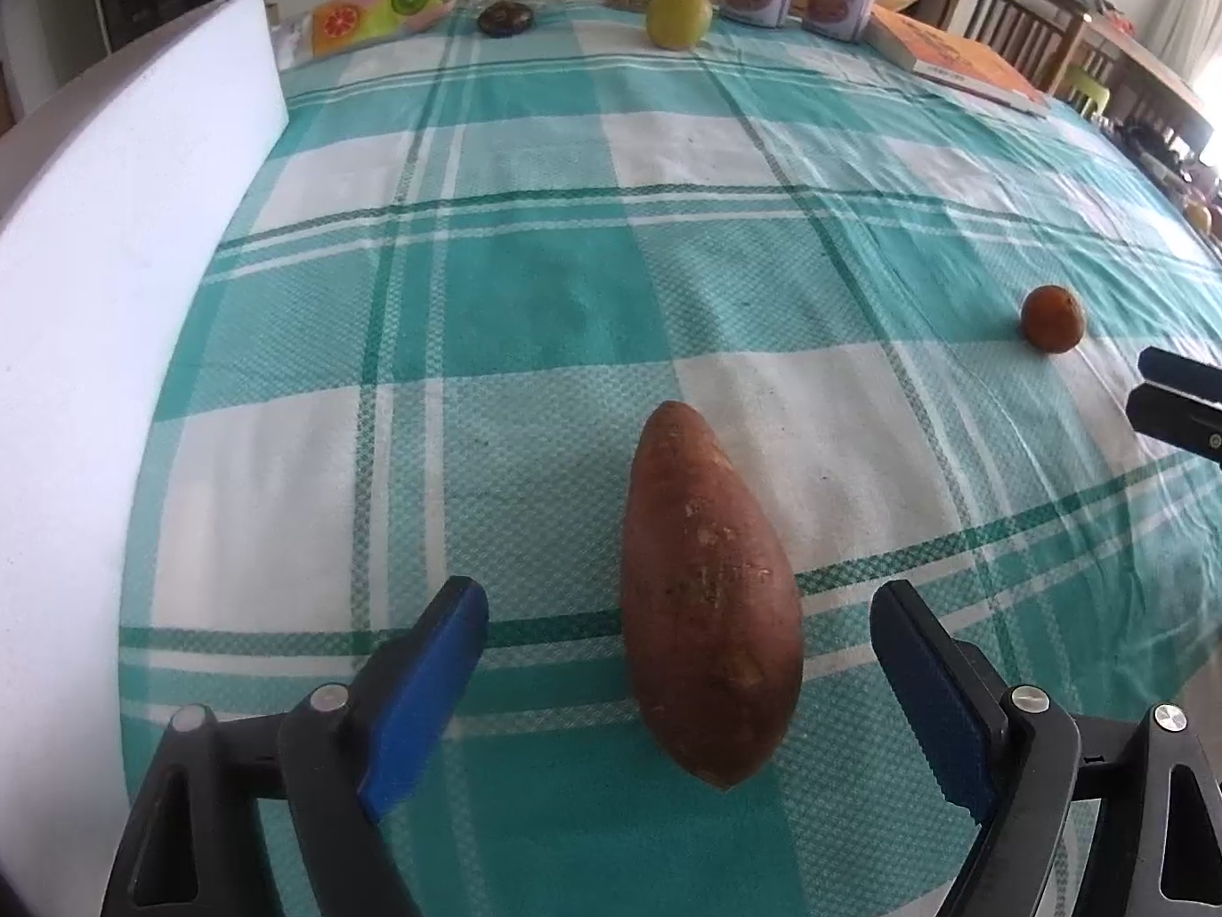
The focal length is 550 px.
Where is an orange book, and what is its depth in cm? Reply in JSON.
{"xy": [912, 44], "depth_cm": 39.5}
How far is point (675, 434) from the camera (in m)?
0.132
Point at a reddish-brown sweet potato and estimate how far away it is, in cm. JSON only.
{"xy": [709, 587], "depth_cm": 10.4}
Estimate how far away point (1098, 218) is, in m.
0.320
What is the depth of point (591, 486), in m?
0.149
